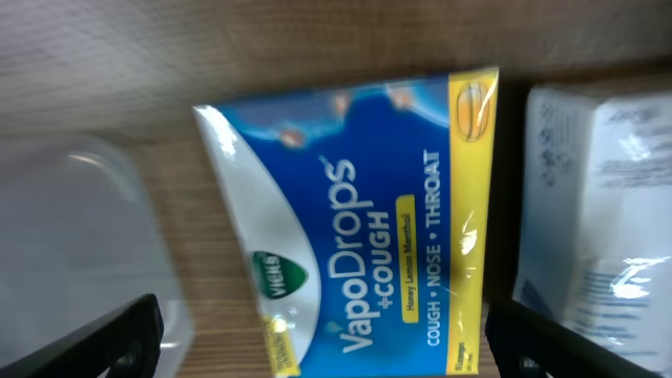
**Question:** Which side of the image would the blue cough-drop packet @ (357, 231) move toward on its way to the white box @ (599, 210), the left or the right?
**Answer:** right

**Question:** In this image, which way should the gripper move vertically to get closer to the blue cough-drop packet @ (357, 231)? Answer up or down.
**Answer:** up

